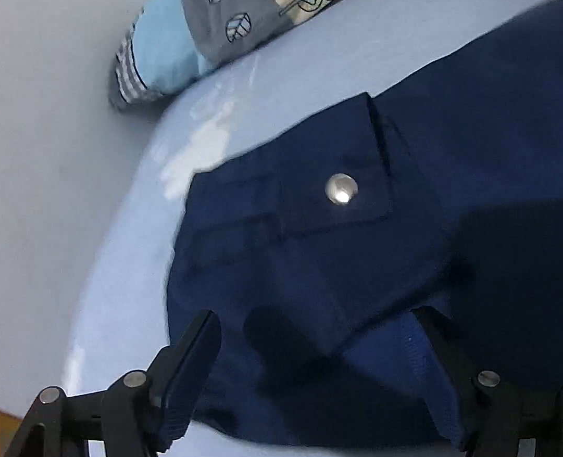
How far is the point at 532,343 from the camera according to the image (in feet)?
0.228

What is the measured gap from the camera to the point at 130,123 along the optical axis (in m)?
0.539

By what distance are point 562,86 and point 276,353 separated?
0.171 meters

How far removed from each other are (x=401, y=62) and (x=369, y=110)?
0.324ft

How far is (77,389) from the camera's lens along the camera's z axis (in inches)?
9.84

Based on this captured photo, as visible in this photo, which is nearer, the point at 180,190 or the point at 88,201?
the point at 180,190

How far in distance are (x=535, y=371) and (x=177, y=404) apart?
4.01 inches

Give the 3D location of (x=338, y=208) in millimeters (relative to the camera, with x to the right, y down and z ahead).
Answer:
(22, -8, 122)

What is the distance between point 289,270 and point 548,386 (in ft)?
0.339

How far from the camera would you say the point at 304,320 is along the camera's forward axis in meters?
0.116

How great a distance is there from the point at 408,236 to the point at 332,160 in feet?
0.144

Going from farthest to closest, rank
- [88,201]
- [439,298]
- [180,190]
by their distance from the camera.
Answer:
[88,201], [180,190], [439,298]

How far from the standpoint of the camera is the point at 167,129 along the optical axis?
45.7 centimetres

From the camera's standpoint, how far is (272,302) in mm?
126

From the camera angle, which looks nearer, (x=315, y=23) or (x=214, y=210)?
(x=214, y=210)

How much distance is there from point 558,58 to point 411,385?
0.166 m

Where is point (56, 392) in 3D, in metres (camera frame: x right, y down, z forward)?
(-0.066, 0.046, 0.066)

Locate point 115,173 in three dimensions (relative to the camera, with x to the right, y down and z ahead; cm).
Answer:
(-28.3, -9.3, 49.0)

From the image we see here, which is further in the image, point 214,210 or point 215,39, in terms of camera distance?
point 215,39

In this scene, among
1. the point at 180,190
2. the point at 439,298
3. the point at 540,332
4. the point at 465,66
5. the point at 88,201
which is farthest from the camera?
the point at 88,201

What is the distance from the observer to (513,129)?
100mm

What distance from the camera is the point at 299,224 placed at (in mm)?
129

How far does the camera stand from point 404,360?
93 millimetres
